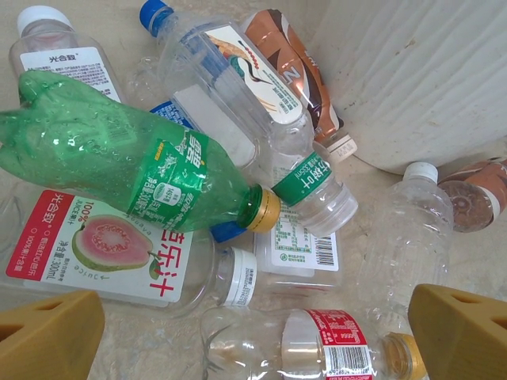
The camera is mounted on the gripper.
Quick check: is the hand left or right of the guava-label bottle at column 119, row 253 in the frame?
Right
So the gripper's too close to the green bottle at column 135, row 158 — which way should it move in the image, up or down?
Down
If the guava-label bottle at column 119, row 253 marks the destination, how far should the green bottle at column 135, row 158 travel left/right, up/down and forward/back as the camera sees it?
Left: 1.7cm, down: 5.3cm, forward: 2.0cm
